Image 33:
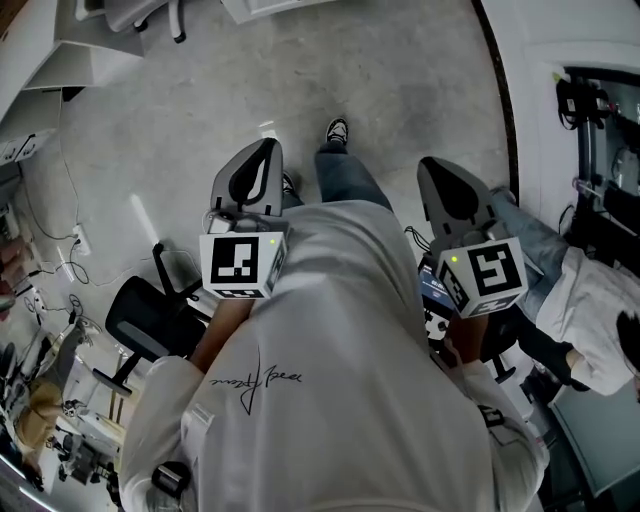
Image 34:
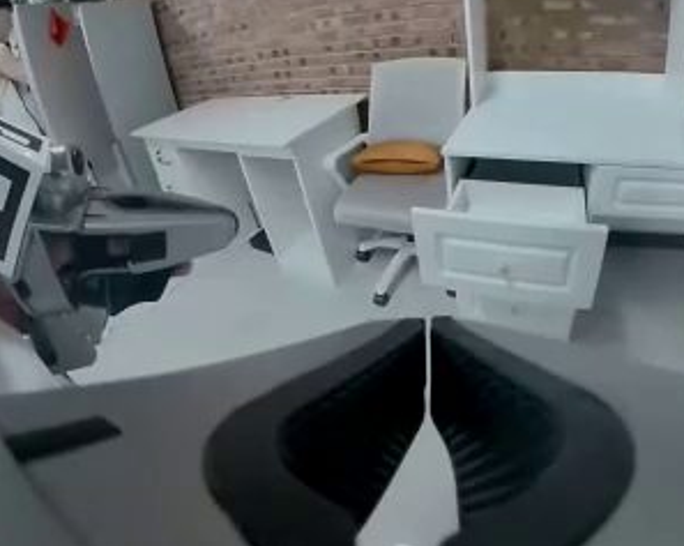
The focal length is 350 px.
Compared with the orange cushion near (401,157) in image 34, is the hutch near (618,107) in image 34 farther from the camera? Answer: No
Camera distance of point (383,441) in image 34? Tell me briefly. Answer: Close to 10.5 centimetres.
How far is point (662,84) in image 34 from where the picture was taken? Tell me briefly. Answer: Its depth is about 74.4 centimetres.
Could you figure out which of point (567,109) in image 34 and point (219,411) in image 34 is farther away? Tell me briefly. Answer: That would be point (567,109) in image 34.
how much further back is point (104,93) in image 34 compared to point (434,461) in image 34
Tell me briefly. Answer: Roughly 80.4 centimetres.
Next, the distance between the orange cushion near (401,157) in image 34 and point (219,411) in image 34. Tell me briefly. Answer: About 134.4 centimetres.
